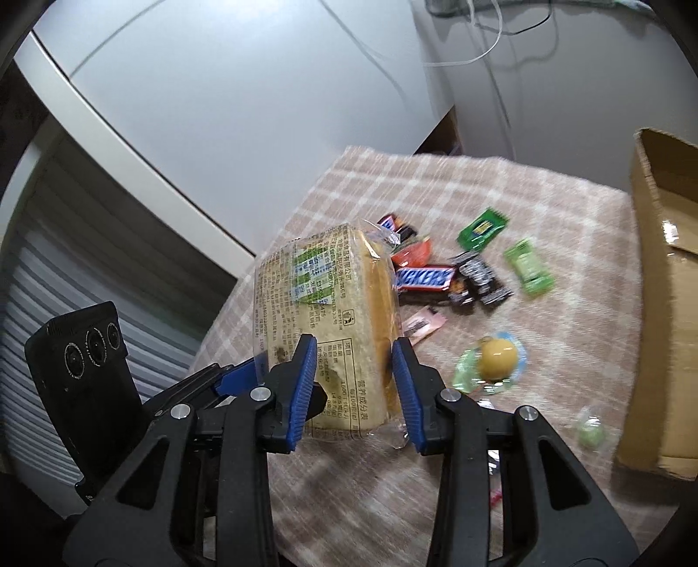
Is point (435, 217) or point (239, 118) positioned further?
point (239, 118)

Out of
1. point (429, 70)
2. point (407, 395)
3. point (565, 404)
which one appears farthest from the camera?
point (429, 70)

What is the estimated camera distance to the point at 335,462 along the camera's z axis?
163mm

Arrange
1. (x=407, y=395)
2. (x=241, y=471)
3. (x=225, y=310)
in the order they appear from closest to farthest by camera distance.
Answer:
(x=241, y=471)
(x=407, y=395)
(x=225, y=310)

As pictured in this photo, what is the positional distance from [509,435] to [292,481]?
18.5 cm

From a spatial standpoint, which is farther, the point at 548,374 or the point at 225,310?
the point at 225,310

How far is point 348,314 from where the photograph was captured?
12.5 centimetres

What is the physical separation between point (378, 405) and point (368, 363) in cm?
2.1

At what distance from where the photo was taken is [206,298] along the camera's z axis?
18.06 inches

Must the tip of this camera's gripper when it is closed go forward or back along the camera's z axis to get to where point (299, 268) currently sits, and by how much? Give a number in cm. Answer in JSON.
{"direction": "forward", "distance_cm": 2.0}

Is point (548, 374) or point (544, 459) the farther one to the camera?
point (548, 374)

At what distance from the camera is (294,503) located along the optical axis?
15.3 centimetres

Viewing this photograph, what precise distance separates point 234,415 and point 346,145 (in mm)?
430

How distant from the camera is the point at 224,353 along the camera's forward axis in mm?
289

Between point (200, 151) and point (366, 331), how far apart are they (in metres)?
0.300

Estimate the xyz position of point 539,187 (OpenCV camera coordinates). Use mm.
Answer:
(176, -82, 196)

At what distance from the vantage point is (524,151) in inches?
21.05

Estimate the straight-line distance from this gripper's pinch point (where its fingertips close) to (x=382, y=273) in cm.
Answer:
4.2

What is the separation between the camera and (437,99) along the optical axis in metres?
0.518

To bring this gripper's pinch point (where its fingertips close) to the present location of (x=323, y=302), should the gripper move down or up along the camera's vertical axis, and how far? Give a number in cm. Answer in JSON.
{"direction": "up", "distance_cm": 2.3}

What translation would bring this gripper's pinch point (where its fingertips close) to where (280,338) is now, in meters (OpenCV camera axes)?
(-0.041, -0.001, 0.017)

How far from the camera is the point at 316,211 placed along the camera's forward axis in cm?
33.9

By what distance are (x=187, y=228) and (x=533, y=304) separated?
14.39 inches

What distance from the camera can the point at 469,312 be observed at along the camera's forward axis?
180mm

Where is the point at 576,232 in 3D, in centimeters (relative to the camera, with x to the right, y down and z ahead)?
(18.2, -3.5, 15.9)

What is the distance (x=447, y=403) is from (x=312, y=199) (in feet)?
1.077

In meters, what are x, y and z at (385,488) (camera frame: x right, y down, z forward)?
(0.023, 0.141, 0.137)
